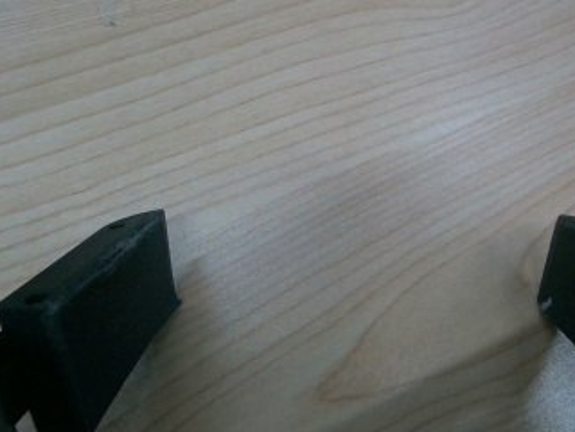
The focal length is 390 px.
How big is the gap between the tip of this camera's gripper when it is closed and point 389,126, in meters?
0.037

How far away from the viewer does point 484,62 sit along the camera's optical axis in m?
0.126

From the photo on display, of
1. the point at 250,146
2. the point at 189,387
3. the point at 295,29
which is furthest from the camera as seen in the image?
the point at 295,29

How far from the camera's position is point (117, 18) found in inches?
5.70

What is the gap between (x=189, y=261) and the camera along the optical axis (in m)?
0.104

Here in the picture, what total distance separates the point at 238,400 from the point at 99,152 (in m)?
0.081

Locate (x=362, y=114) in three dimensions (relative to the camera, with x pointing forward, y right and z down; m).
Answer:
(0.119, 0.023, -0.031)

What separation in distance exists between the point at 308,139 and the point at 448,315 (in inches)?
2.47

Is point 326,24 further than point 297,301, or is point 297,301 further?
point 326,24

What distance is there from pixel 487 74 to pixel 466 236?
60 mm

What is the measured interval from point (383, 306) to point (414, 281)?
0.034 feet

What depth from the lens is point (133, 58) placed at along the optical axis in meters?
0.136

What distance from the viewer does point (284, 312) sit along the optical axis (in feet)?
0.317

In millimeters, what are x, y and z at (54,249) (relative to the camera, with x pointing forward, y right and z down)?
(108, -61, 9)

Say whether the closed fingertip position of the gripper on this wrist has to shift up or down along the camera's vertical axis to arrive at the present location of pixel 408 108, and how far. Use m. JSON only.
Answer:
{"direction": "up", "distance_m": 0.041}

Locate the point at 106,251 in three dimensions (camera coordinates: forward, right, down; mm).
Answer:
(70, -31, 6)

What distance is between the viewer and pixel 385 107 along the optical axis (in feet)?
0.394

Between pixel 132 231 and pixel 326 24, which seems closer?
pixel 132 231

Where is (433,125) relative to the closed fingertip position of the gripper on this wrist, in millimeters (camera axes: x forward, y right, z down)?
(4, 26, -35)

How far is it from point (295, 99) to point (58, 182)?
0.073m

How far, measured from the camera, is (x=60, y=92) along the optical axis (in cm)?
13.1

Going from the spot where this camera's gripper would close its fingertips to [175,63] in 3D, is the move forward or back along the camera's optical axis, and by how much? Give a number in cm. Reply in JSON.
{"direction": "forward", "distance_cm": 2.1}

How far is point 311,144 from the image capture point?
0.116 metres

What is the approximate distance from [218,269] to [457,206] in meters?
0.067

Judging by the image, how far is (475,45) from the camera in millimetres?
129

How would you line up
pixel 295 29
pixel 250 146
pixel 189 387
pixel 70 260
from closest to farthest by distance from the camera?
pixel 70 260 < pixel 189 387 < pixel 250 146 < pixel 295 29

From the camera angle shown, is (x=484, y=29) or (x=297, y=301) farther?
(x=484, y=29)
